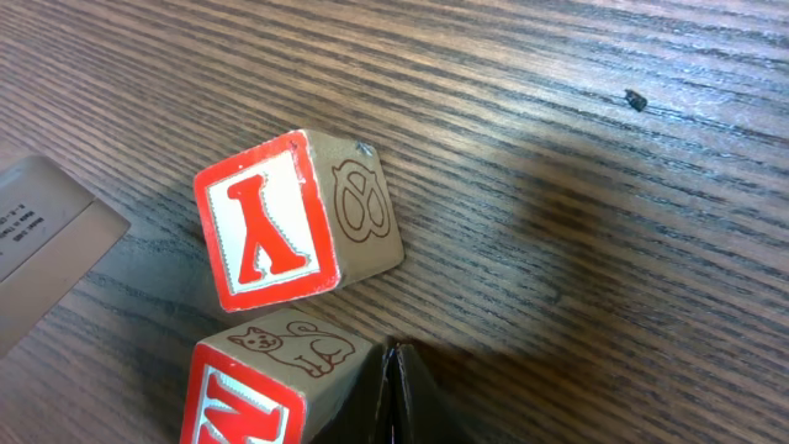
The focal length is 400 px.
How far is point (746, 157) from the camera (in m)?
0.071
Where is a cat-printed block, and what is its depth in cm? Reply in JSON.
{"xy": [294, 202], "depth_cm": 7.3}
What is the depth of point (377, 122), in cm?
9.9
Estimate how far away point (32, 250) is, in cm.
8.0
